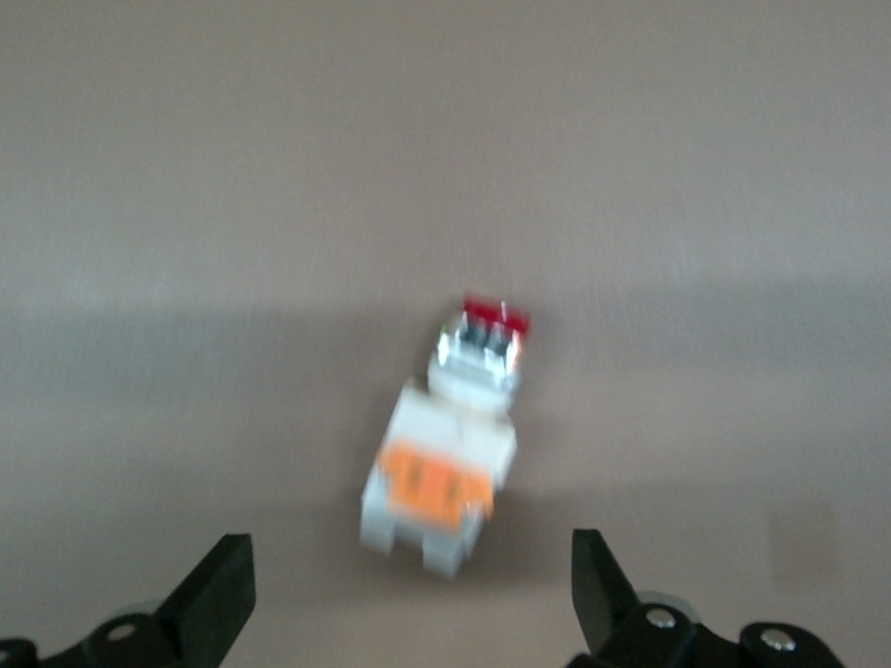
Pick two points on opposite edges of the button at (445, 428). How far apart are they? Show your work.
Physical span ≈ 4.0 cm
Edges: (394, 408), (514, 455)
Apparent span = sqrt((514 - 394)^2 + (455 - 408)^2) = 129 px
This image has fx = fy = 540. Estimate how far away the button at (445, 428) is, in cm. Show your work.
Distance from the camera = focal length * physical span / apparent span = 540 * 4.0 / 129 = 16.7 cm
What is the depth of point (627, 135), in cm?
18.0
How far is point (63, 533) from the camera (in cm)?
18.5
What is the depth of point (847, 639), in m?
0.186
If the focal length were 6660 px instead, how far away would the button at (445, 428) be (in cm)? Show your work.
Distance from the camera = focal length * physical span / apparent span = 6660 * 4.0 / 129 = 206.5 cm
